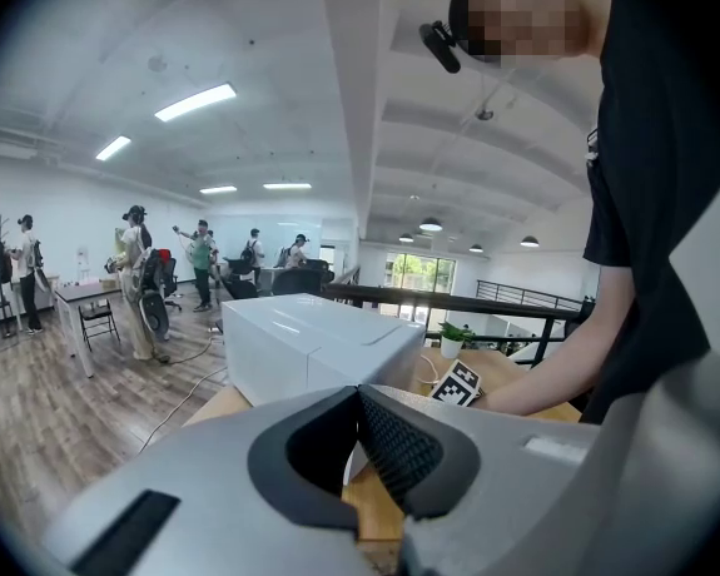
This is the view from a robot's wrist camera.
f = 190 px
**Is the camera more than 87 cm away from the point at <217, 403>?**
No.

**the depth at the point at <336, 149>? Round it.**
352 cm, roughly.

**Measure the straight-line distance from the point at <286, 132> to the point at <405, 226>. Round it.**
Somewhere around 400 cm.

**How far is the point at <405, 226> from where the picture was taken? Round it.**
557 cm or so.

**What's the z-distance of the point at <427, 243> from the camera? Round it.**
I'd say 551 cm.

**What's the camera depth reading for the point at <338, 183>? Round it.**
463 cm, roughly.

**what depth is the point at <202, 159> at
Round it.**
That's 328 cm.

